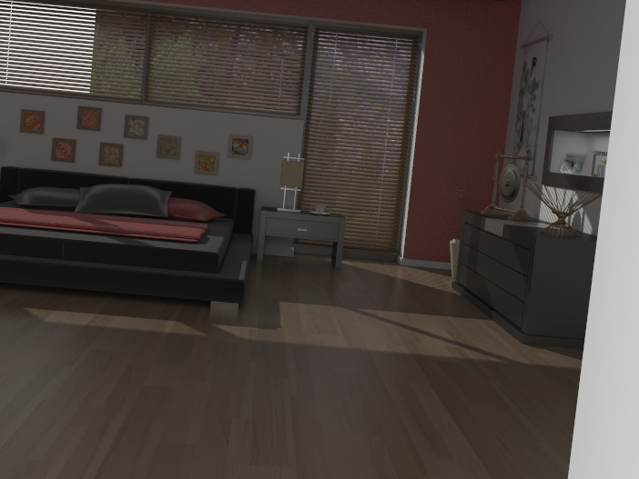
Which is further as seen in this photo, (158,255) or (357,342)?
(158,255)

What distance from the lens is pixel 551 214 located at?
5.94 m

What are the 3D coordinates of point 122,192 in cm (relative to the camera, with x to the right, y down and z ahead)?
(-153, -37, 621)

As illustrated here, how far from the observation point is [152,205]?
6177 mm

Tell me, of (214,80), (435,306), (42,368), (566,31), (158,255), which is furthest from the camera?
(214,80)

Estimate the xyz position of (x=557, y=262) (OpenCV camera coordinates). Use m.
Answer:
(1.32, 0.12, 4.57)

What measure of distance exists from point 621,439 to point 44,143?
21.8 ft

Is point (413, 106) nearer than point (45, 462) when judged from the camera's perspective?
No

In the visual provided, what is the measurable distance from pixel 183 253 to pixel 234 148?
238 centimetres

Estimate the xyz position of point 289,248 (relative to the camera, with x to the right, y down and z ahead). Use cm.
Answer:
(-27, 8, 709)

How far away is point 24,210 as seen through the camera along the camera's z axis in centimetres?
564

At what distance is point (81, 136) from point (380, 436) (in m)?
4.84

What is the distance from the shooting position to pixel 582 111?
18.1 ft

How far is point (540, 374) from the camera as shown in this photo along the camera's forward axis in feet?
13.0

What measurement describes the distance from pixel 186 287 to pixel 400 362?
137cm

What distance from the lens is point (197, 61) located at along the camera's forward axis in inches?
280

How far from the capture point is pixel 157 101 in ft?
23.4

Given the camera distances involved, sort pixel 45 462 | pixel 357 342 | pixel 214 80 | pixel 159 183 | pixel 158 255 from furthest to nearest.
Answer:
pixel 214 80 > pixel 159 183 > pixel 158 255 > pixel 357 342 > pixel 45 462

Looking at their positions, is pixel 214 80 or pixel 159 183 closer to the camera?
pixel 159 183

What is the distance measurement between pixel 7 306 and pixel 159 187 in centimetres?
271

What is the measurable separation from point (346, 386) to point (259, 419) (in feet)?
1.98

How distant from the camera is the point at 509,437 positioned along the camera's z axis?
3015mm

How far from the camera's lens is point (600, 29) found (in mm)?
5303
